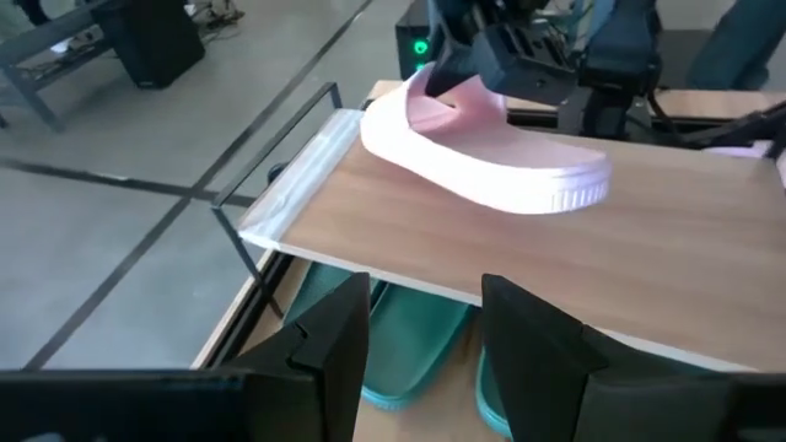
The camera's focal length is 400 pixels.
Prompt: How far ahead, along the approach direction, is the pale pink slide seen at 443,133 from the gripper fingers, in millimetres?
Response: 242 mm or so.

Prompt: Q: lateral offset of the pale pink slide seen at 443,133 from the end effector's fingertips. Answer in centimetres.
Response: About 2.9 cm to the right, I think.

